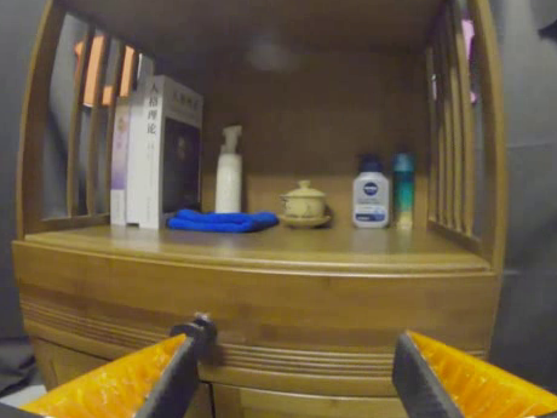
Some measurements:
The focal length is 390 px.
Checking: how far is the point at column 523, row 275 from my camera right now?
0.827 metres
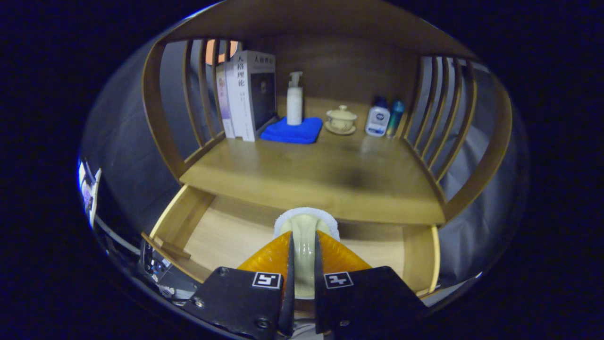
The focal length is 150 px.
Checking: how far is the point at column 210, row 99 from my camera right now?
0.294 metres
